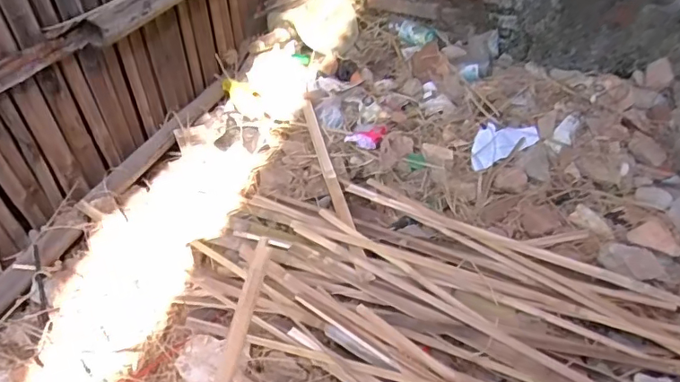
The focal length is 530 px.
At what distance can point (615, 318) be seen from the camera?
0.834m

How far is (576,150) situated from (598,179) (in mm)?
91

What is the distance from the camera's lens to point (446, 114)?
1.256 m

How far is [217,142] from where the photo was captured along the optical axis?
1.194 metres

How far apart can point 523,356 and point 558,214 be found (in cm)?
35.7

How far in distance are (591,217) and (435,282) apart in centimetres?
37.3

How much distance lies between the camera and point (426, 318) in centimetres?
84.8

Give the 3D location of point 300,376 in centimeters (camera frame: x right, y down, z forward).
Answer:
(-6.0, 28.3, 80.3)

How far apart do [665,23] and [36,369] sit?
154.7 cm

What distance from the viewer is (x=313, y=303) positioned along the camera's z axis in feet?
2.793

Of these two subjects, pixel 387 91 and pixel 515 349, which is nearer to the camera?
pixel 515 349

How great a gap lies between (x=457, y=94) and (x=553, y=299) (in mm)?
632

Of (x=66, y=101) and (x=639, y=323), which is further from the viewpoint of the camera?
(x=66, y=101)

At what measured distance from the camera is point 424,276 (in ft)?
2.880

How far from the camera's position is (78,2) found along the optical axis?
0.921 metres

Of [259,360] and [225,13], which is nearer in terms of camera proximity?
[259,360]

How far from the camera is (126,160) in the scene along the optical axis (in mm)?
1083

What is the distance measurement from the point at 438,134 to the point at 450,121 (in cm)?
6.2

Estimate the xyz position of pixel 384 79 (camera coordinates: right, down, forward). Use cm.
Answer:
(11.6, -29.2, 137.3)

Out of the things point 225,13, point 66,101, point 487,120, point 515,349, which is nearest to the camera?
point 515,349

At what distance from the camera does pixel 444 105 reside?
1.282 m

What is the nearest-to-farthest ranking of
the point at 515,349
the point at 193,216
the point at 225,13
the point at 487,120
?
1. the point at 515,349
2. the point at 193,216
3. the point at 487,120
4. the point at 225,13

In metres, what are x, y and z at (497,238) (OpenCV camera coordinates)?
(0.288, 0.086, 0.962)
